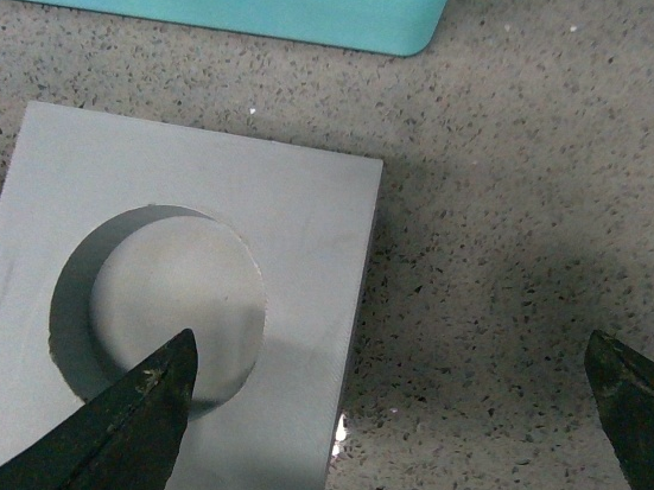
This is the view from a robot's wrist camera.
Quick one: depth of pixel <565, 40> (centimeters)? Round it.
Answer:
Estimated at 19 centimeters.
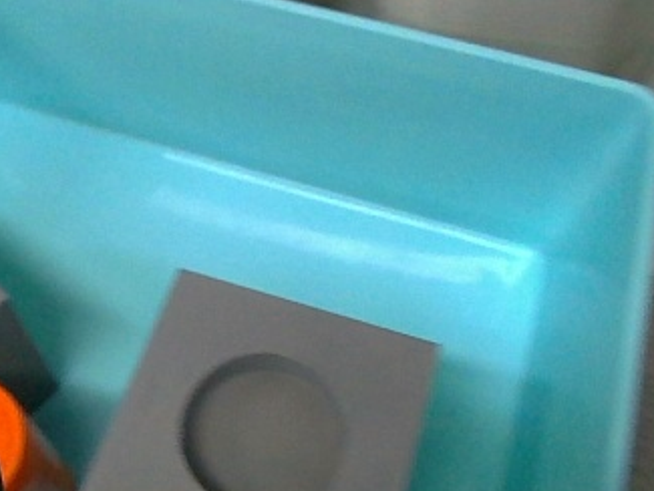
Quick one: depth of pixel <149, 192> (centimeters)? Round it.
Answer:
Estimated at 37 centimeters.
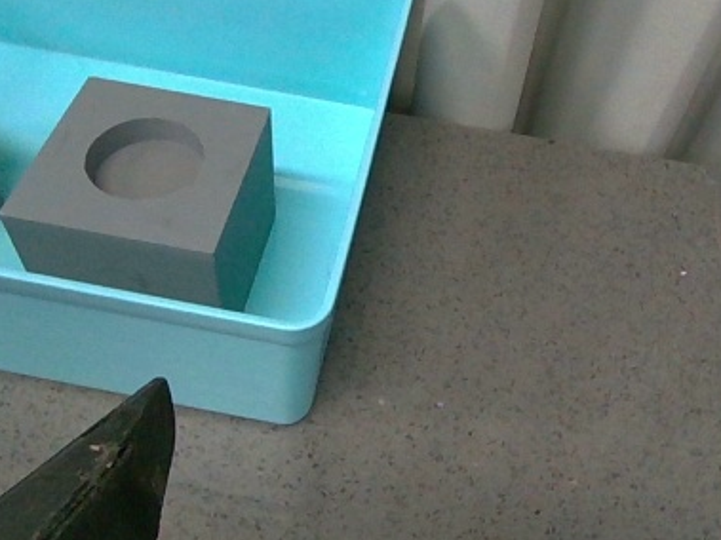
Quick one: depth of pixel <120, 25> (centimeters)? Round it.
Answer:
Estimated at 46 centimeters.
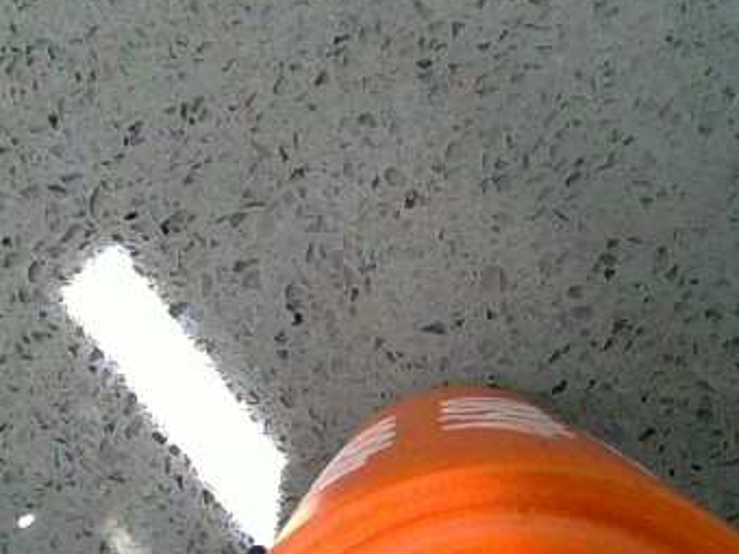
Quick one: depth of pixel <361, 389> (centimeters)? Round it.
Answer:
Estimated at 13 centimeters.
